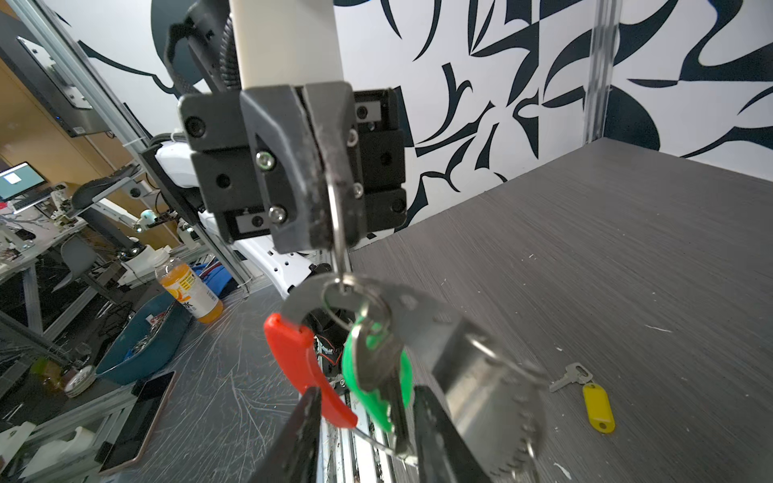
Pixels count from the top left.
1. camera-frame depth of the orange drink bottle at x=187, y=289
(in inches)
Approximately 25.0in.
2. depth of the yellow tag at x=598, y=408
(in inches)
Approximately 11.9in.
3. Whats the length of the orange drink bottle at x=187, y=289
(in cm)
Approximately 17.1cm.
